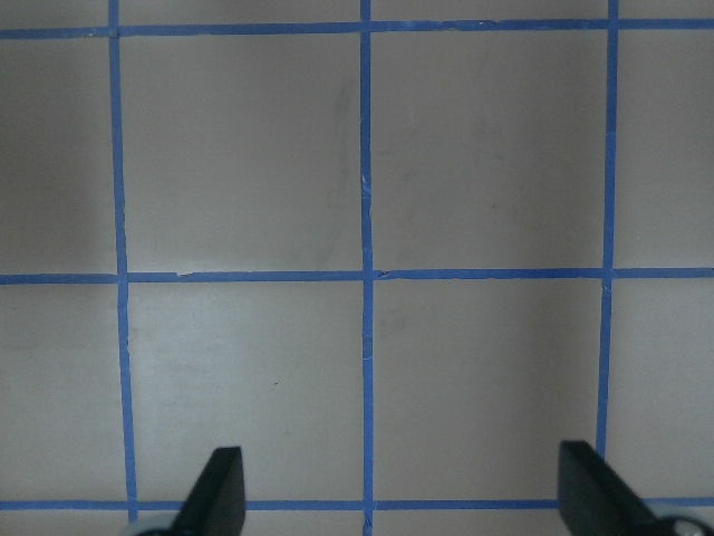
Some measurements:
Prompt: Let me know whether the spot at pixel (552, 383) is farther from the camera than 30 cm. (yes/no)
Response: Yes

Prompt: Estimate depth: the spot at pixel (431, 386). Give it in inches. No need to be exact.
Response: 20 in

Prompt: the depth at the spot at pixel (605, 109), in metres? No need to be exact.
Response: 0.50 m

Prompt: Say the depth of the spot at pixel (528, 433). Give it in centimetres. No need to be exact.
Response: 52 cm

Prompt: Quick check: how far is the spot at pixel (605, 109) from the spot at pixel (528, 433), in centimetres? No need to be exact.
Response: 33 cm

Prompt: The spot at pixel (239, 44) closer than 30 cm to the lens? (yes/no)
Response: No

